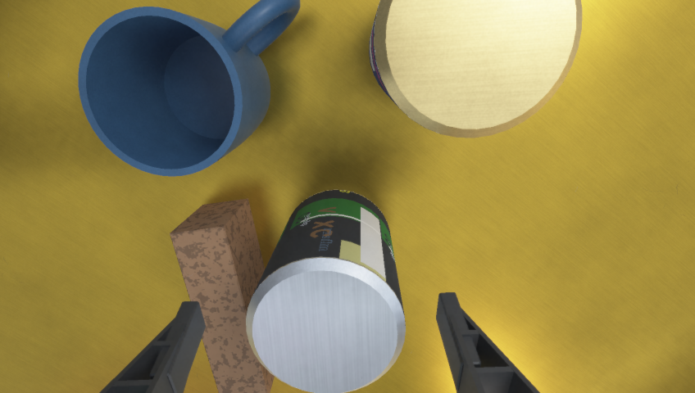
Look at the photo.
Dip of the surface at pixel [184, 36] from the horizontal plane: 84 deg
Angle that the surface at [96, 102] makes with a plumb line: 0 deg
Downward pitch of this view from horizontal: 72 deg
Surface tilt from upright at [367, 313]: 90 deg
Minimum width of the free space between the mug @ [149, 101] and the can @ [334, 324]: 5.3 cm
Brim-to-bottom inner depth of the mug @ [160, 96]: 7.1 cm
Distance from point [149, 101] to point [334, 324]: 17.0 cm
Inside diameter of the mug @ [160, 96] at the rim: 6.9 cm
